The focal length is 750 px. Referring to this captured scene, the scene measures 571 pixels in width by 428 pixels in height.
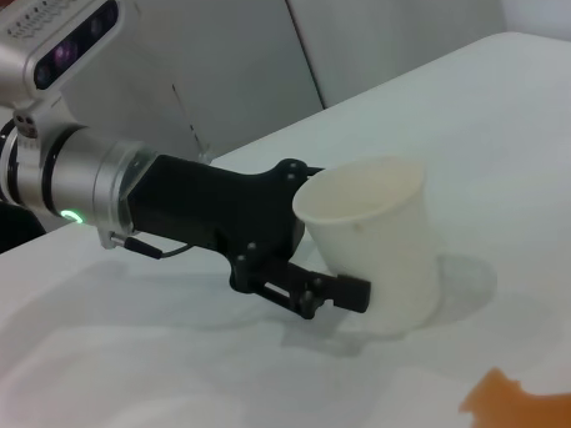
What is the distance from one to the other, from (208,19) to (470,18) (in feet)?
3.300

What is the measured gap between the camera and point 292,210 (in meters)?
0.410

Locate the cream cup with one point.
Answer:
(374,235)

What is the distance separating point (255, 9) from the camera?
6.680 ft

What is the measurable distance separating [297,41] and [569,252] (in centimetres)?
175.3

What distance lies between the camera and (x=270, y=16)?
2055 mm

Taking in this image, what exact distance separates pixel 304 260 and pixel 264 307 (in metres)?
0.053

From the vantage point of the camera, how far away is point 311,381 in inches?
15.71

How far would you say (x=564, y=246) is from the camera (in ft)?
1.405

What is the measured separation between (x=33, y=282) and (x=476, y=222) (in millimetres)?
363

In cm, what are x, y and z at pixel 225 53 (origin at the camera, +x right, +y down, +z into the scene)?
(-16.1, -43.5, 206.2)

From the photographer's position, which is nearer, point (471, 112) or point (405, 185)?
point (405, 185)

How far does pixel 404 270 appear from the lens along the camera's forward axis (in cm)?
38.5

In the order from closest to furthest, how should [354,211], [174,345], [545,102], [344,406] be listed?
[344,406] < [354,211] < [174,345] < [545,102]

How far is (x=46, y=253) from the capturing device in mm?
677

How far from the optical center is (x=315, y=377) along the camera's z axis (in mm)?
400

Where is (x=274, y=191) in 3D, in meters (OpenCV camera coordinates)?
(-0.006, -0.012, 0.417)

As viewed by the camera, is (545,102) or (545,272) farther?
(545,102)
